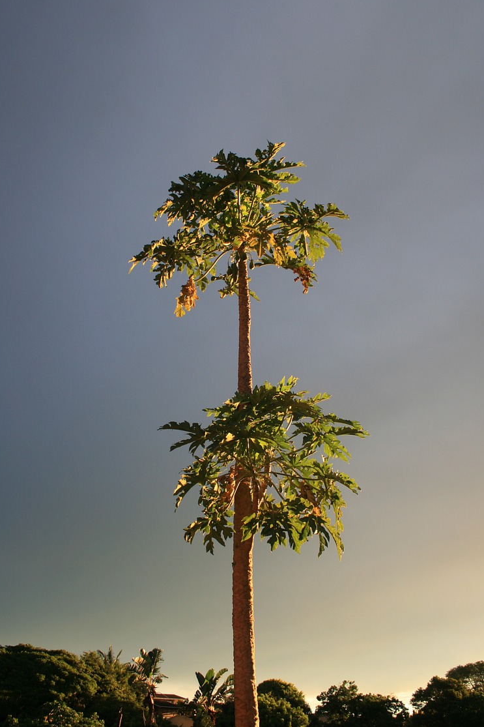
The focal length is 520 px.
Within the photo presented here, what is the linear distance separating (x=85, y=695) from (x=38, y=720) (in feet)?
28.6

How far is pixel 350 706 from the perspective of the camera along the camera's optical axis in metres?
38.5

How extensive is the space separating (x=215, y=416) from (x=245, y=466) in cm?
107

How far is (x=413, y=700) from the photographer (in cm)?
4136

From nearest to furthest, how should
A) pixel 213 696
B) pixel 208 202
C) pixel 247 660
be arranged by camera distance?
pixel 247 660 < pixel 208 202 < pixel 213 696

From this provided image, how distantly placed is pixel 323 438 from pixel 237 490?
196 cm

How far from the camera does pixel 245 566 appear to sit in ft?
31.1

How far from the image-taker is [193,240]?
12.8 metres

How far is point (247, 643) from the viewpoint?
8898 mm

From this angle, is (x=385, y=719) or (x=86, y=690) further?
(x=385, y=719)

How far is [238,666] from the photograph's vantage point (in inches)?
344

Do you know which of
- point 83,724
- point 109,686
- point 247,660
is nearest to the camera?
point 247,660

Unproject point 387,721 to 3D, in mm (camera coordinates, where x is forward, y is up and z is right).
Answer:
(36786, -25485, 10405)

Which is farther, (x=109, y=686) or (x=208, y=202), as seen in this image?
(x=109, y=686)

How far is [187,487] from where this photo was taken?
9.05 metres

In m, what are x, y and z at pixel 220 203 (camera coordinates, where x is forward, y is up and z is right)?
(11.48, 3.52, -0.47)

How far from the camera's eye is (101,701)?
30.0 metres

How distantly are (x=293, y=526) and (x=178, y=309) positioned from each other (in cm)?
620

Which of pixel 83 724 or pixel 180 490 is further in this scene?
pixel 83 724

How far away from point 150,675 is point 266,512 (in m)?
23.4

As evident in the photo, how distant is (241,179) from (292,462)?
5.90m

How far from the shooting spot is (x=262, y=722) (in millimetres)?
31874

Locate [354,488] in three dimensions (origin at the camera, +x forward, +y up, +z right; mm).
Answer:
(9952, -2388, 2165)
